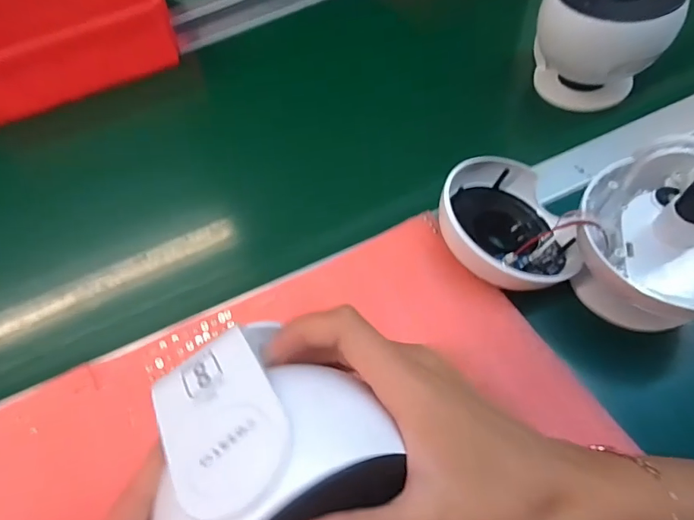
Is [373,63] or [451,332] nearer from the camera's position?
[451,332]

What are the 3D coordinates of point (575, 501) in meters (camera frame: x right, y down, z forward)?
(0.086, 0.091, 0.176)

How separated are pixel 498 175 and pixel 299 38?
414 mm

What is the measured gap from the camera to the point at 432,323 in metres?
0.359

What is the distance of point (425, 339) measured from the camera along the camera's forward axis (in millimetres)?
355

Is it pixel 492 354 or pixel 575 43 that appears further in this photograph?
pixel 575 43

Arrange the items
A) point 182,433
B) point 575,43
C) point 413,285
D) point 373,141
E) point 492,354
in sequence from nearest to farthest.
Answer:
point 182,433 < point 492,354 < point 413,285 < point 575,43 < point 373,141

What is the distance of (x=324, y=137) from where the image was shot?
2.227 ft

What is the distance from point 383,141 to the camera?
2.171ft

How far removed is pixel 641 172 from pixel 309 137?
0.452m

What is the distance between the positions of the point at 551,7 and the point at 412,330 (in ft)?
1.077

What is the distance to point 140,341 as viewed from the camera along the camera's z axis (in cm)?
37.5

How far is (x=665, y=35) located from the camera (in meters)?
0.410

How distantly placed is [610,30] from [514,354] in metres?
0.291

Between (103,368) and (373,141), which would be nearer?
(103,368)

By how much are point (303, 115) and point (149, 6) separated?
24.4cm

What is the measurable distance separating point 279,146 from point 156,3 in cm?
24.5

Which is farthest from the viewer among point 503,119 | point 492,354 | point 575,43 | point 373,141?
point 373,141

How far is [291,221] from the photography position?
69.5 cm

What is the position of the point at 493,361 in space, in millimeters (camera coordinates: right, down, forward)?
(106, 74, 334)

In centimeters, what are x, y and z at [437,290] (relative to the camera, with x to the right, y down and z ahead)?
(7.3, 2.4, 36.7)

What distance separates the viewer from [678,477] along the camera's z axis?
0.643 ft

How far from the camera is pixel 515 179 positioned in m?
0.400
